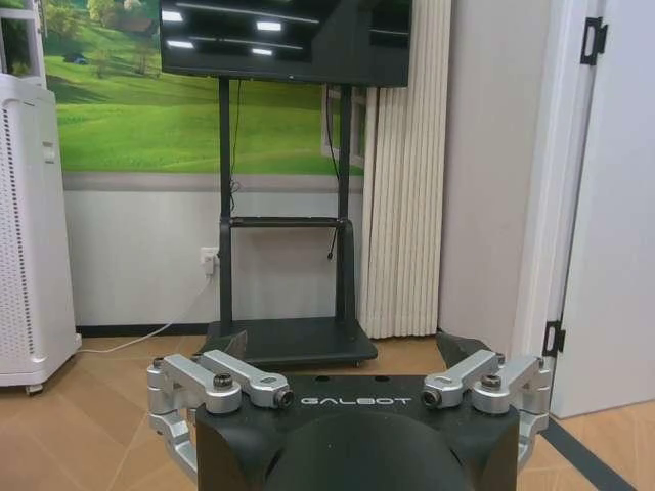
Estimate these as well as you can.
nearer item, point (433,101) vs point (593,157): point (593,157)
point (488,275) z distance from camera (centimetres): 155
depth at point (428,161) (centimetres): 180
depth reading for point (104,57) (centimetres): 167
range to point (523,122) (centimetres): 133
